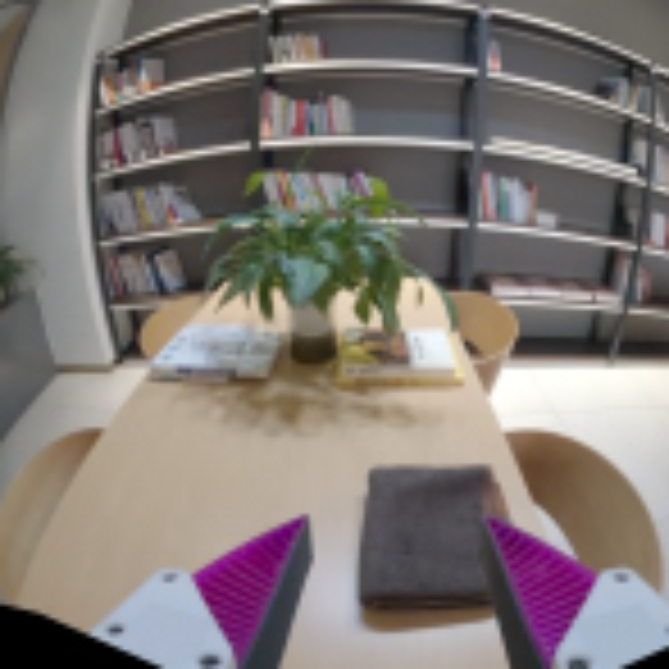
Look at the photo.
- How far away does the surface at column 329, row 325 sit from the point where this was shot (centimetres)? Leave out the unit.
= 77.9
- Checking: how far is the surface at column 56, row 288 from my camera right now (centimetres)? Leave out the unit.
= 208.5
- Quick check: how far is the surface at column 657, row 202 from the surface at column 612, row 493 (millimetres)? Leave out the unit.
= 2469
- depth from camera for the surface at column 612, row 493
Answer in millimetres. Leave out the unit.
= 465
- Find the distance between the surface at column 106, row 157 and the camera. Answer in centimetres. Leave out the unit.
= 189.9
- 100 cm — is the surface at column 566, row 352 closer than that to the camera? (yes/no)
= no
